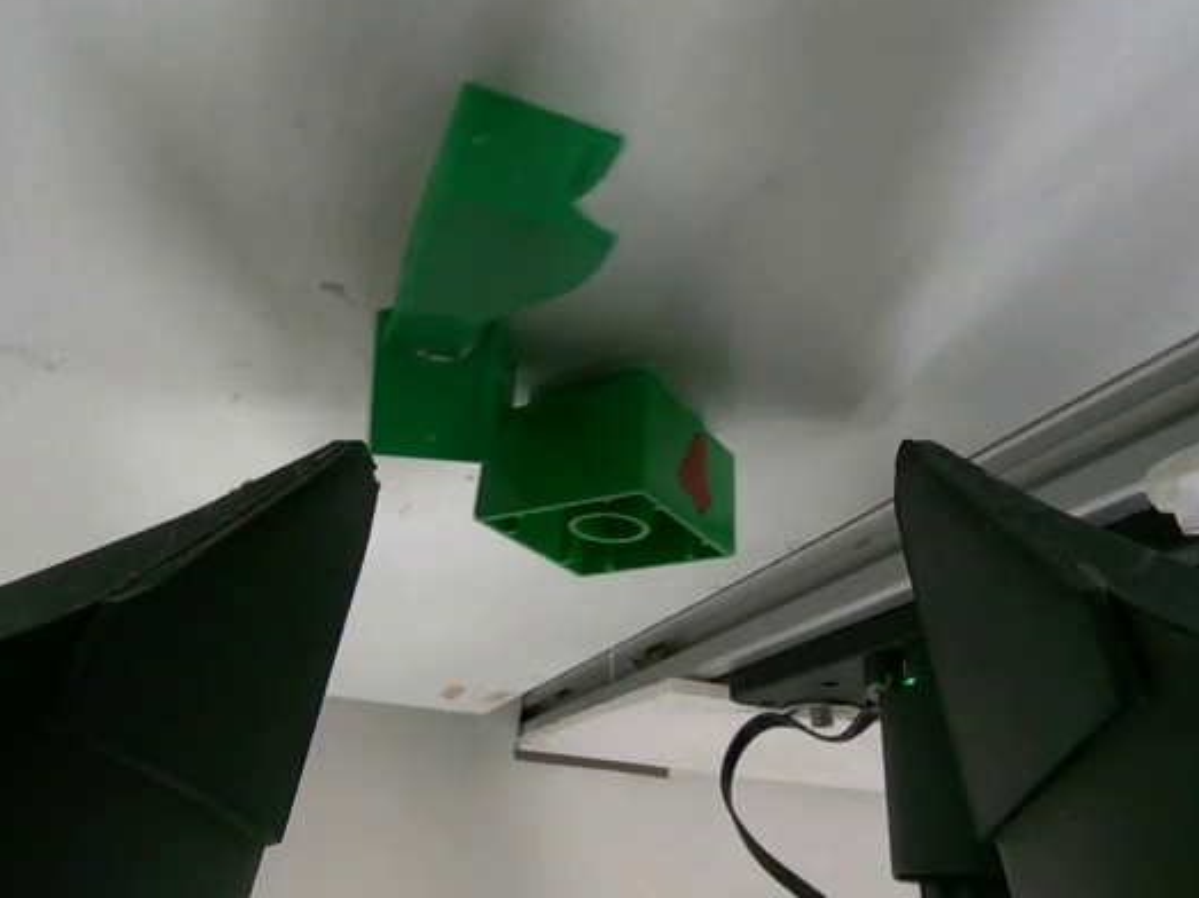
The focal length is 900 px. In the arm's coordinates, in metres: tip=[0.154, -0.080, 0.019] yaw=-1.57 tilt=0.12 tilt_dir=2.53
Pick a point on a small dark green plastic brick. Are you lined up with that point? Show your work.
Small dark green plastic brick: pixel (592, 475)
Where the gripper would land: (627, 458)
Gap right in the image ≈ -0.003 m
Gap up in the image ≈ 0.014 m
Image right, in the arm's axes = (cos(yaw), sin(yaw)) = (cos(-1.57), sin(-1.57)) = (0.001, -1.000)
Image up, in the arm's axes = (-sin(yaw), cos(yaw)) = (1.000, 0.001)
Move = gap right · image right + gap up · image up = -0.003 · (0.001, -1.000) + 0.014 · (1.000, 0.001) = (0.014, 0.003) m
Target = tip + move = (0.154, -0.080) + (0.014, 0.003) = (0.168, -0.077) m
Distance to move = √(0.014² + 0.003²) = 0.014 m
Lined up (within 0.02 m)? 0.014 < 0.02, so yes
